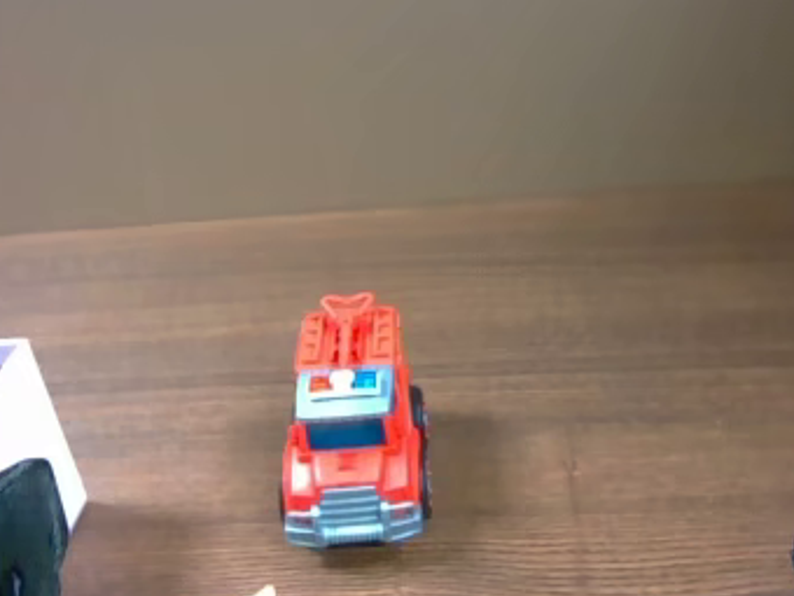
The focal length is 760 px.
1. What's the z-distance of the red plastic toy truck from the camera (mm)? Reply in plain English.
From where the picture was taken, the red plastic toy truck is about 298mm away.
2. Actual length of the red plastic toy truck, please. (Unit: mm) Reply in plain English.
The overall length of the red plastic toy truck works out to 110mm.
